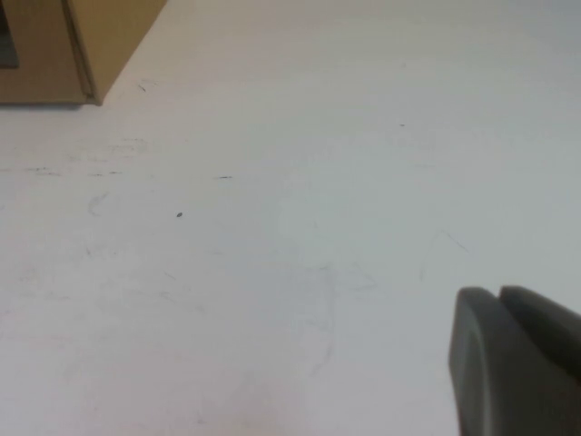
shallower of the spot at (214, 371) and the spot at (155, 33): spot at (214, 371)
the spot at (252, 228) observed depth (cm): 33.2
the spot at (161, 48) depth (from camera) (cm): 53.9
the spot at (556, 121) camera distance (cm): 42.0
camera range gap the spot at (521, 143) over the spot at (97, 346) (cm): 13.0
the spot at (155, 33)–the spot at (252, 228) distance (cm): 32.9
